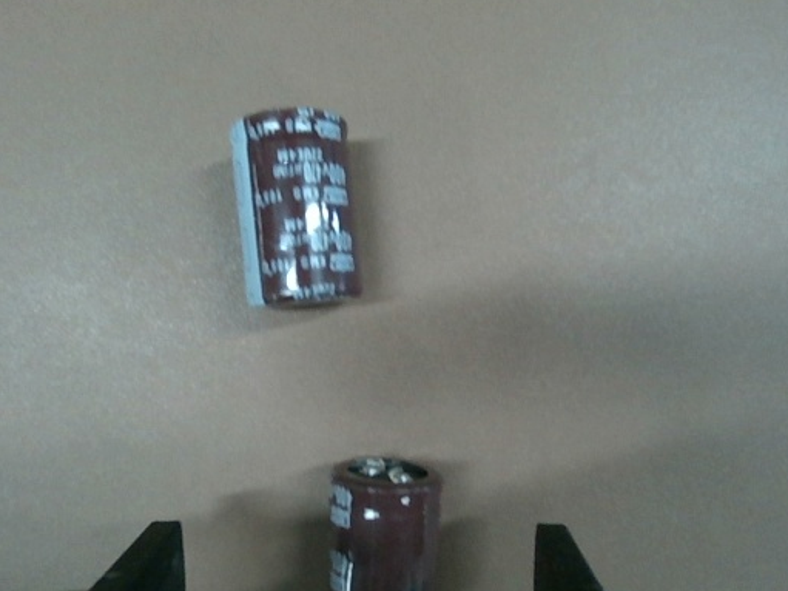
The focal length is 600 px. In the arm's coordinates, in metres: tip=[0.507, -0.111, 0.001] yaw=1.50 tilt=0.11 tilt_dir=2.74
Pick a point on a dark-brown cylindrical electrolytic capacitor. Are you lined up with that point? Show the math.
Dark-brown cylindrical electrolytic capacitor: pixel (383, 497)
Spot straight below the gripper: (359, 556)
Gap right in the picture: about 0.008 m
Gap up in the picture: about 0.021 m
Picture right, in the arm's axes = (cos(yaw), sin(yaw)) = (cos(1.50), sin(1.50)) = (0.071, 0.997)
Picture up, in the arm's axes = (-sin(yaw), cos(yaw)) = (-0.997, 0.071)
Move = gap right * picture right + gap up * picture up = 0.008 * (0.071, 0.997) + 0.021 * (-0.997, 0.071) = (-0.020, 0.009) m
New position = tip + move = (0.507, -0.111) + (-0.020, 0.009) = (0.487, -0.102) m
Length of the move = sqrt((-0.020)^2 + 0.009^2) = 0.022 m
Lined up (within 0.02 m)? 0.022 >= 0.02, so no
